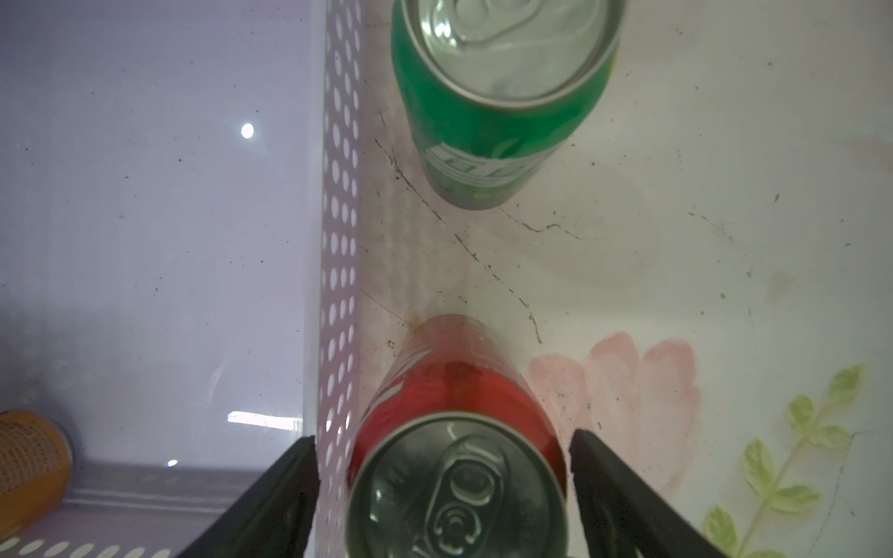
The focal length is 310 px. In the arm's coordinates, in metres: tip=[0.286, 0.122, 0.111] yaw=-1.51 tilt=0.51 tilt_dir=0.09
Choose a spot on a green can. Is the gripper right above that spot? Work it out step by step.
Green can: pixel (493, 121)
Going straight down, the gripper lands at: (444, 451)
Gap right in the picture: about 0.011 m
Gap up in the picture: about 0.085 m
Picture right, in the arm's axes = (cos(yaw), sin(yaw)) = (cos(-1.51), sin(-1.51)) = (0.061, -0.998)
Picture up, in the arm's axes = (-sin(yaw), cos(yaw)) = (0.998, 0.061)
Move = gap right * picture right + gap up * picture up = 0.011 * (0.061, -0.998) + 0.085 * (0.998, 0.061) = (0.086, -0.006) m
New position = tip + move = (0.286, 0.122) + (0.086, -0.006) = (0.372, 0.116) m
Distance to move = sqrt(0.086^2 + (-0.006)^2) = 0.086 m
Lined up (within 0.02 m)? 0.086 >= 0.02, so no
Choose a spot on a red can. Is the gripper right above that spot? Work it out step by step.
Red can: pixel (459, 386)
Going straight down, the gripper lands at: (444, 451)
Gap right in the picture: about 0.004 m
Gap up in the picture: about 0.020 m
Picture right, in the arm's axes = (cos(yaw), sin(yaw)) = (cos(-1.51), sin(-1.51)) = (0.061, -0.998)
Picture up, in the arm's axes = (-sin(yaw), cos(yaw)) = (0.998, 0.061)
Move = gap right * picture right + gap up * picture up = 0.004 * (0.061, -0.998) + 0.020 * (0.998, 0.061) = (0.020, -0.003) m
New position = tip + move = (0.286, 0.122) + (0.020, -0.003) = (0.306, 0.119) m
Distance to move = sqrt(0.020^2 + (-0.003)^2) = 0.02022 m
Lined up (within 0.02 m)? 0.02022 >= 0.02, so no
